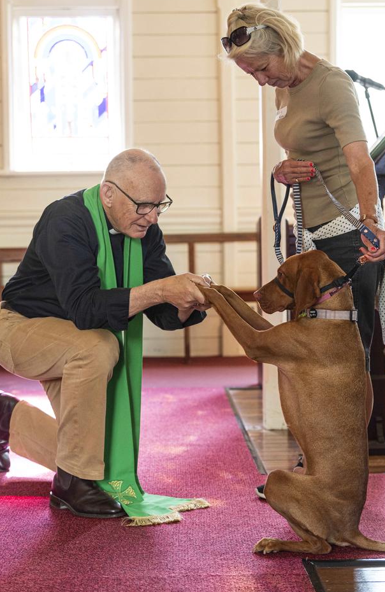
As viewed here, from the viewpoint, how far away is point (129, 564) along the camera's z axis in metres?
1.96

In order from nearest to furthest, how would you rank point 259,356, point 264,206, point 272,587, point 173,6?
point 272,587 < point 259,356 < point 264,206 < point 173,6

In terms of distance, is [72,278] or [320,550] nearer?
[320,550]

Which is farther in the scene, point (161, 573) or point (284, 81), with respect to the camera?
point (284, 81)

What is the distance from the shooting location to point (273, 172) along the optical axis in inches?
101

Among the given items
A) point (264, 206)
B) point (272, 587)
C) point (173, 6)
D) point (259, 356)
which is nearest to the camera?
point (272, 587)

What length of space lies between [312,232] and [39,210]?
4015mm

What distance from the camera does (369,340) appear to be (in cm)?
242

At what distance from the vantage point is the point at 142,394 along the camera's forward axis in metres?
4.52

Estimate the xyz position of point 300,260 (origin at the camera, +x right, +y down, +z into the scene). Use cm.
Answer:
(33, -11, 219)

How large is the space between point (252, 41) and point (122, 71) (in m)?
3.91

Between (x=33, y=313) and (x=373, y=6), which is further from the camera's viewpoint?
(x=373, y=6)

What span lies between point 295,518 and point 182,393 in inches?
102

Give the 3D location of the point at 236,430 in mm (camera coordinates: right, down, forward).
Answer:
(222, 676, 3585)

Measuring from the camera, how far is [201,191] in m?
6.12

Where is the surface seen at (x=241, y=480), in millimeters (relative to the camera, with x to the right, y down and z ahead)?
(187, 710, 2740)

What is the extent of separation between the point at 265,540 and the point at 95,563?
0.48 m

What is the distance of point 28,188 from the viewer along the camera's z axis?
603 cm

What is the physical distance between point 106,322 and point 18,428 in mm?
675

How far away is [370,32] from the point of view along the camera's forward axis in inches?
243

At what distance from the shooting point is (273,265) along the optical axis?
3.58 metres

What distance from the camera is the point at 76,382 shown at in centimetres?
232

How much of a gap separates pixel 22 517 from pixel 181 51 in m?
4.62
